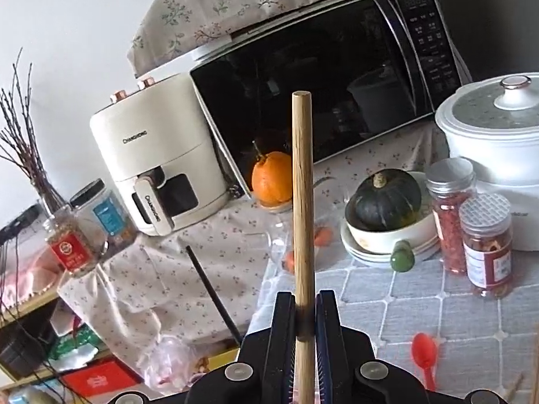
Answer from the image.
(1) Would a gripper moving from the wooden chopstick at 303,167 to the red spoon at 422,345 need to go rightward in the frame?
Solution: yes
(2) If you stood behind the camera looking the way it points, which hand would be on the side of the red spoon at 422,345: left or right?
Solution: right
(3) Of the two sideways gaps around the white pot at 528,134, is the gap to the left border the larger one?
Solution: yes
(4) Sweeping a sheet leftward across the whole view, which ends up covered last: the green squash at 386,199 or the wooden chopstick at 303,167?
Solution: the wooden chopstick
